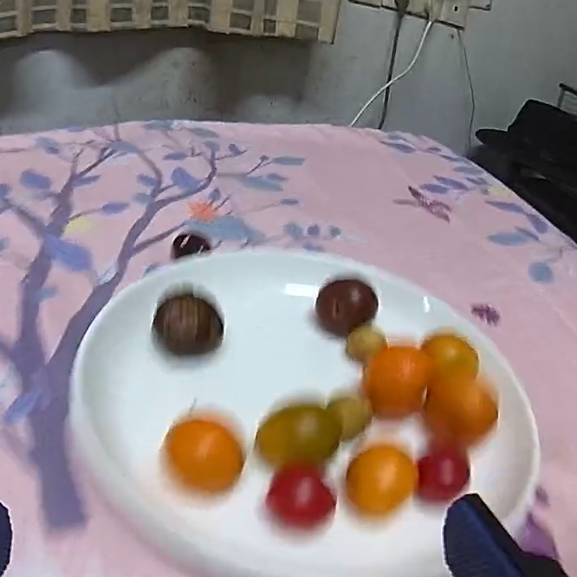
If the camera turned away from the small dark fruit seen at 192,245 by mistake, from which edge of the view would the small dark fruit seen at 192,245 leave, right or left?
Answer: left
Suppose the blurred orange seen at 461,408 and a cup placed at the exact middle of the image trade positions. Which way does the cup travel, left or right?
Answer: right
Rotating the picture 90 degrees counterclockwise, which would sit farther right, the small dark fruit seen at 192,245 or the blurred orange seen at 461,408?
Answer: the blurred orange
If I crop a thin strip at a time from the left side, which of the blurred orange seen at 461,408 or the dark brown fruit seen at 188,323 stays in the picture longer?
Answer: the blurred orange
